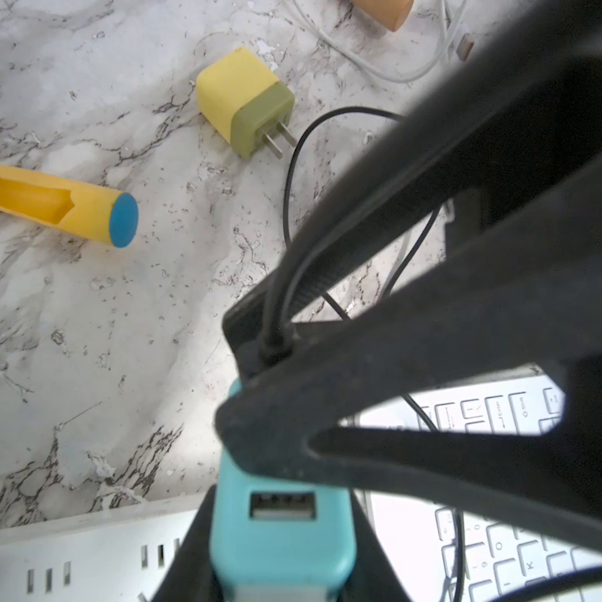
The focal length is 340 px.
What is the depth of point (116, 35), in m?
0.217
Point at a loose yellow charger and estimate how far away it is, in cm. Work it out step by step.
Location: (244, 99)
Opposite edges: (219, 133), (279, 79)
Size in pixels = √((279 - 219)² + (133 - 79)²) = 81 px
Actual size ≈ 4.5 cm
Depth = focal length · actual size / size in pixels = 340 · 4.5 / 81 = 18.9 cm
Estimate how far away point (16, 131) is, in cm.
19.1
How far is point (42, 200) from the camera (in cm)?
16.1
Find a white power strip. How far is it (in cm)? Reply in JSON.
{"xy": [100, 551], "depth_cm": 13.9}
